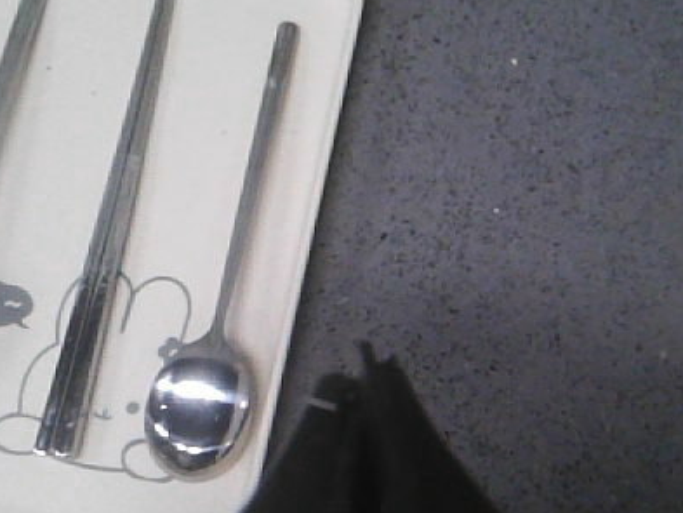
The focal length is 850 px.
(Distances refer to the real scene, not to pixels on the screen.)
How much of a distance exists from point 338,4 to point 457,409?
175 millimetres

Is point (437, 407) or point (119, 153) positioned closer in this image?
point (437, 407)

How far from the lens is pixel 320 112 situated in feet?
1.138

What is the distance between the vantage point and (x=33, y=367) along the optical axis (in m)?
0.316

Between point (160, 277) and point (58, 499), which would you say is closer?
point (58, 499)

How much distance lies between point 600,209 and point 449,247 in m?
0.063

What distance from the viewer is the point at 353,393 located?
0.351 ft

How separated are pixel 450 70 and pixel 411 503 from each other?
297mm

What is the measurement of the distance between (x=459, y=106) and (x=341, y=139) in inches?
2.04

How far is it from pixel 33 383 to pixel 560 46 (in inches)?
9.86

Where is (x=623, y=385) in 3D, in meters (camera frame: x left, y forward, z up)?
(-0.104, 0.321, -0.047)

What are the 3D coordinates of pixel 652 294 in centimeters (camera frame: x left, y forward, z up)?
(-12.0, 33.1, -1.4)

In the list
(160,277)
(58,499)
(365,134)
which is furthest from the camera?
(365,134)

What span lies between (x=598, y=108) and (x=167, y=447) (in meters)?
0.217

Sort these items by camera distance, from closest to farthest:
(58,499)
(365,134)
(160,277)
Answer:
1. (58,499)
2. (160,277)
3. (365,134)

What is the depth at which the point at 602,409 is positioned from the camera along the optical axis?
1.042 ft

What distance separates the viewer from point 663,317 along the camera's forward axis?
1.078 ft

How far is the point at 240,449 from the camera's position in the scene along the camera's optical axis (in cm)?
30.7

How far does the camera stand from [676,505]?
308mm

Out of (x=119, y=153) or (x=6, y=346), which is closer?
(x=6, y=346)

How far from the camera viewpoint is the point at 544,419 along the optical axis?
31.6cm

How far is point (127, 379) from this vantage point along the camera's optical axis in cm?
31.6

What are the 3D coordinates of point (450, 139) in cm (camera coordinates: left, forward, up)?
(-4.5, 34.8, 4.8)
